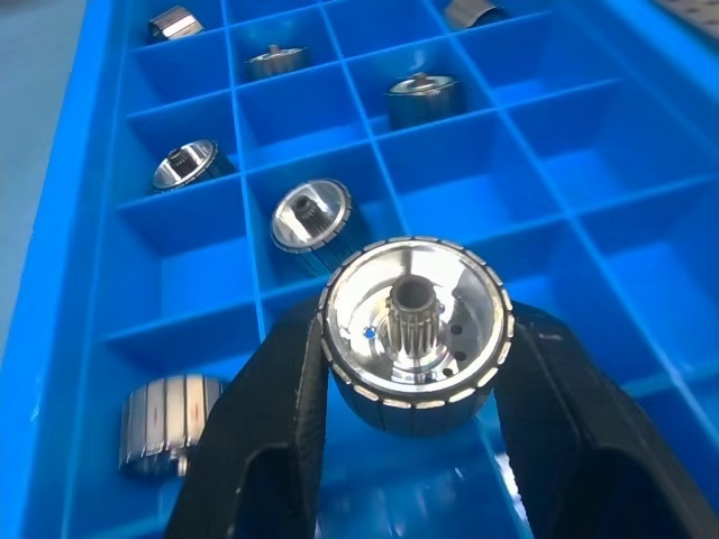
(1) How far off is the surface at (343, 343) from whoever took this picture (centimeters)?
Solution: 8.7 centimeters
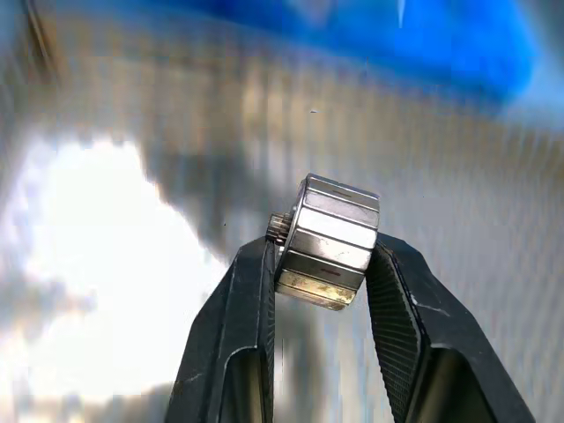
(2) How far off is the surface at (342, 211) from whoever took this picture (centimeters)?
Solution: 9.1 centimeters
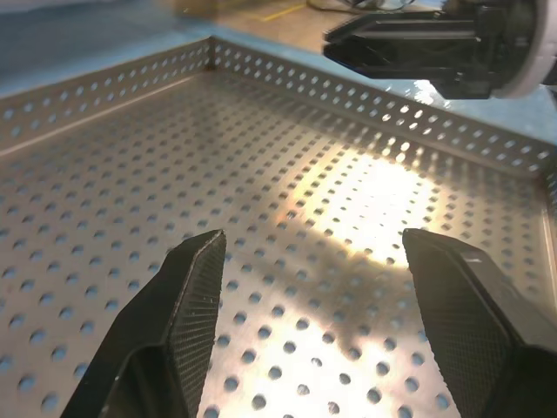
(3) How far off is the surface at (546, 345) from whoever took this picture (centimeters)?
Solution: 5.6 centimeters
